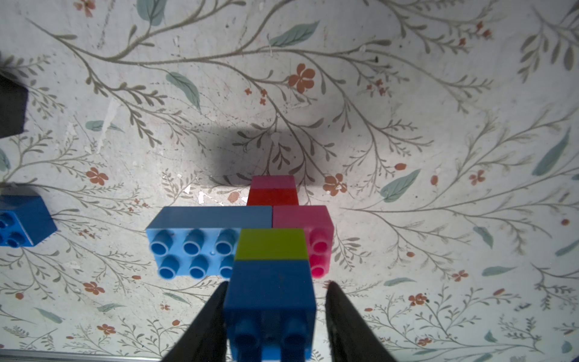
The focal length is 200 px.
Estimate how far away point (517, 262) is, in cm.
19.5
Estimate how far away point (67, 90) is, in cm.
12.8
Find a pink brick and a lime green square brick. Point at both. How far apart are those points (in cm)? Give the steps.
Pink brick: pixel (318, 234), depth ≈ 10.2 cm
Lime green square brick: pixel (271, 244), depth ≈ 9.1 cm
Offset in the image plane ≈ 2.3 cm
Depth offset = 10.2 − 9.1 = 1.1 cm
Straight-line distance = √(offset in the image plane² + depth offset²) = √(2.3² + 1.1²) = 2.5 cm
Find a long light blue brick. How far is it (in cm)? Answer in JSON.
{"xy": [194, 240], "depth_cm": 10.0}
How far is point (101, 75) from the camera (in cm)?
12.5
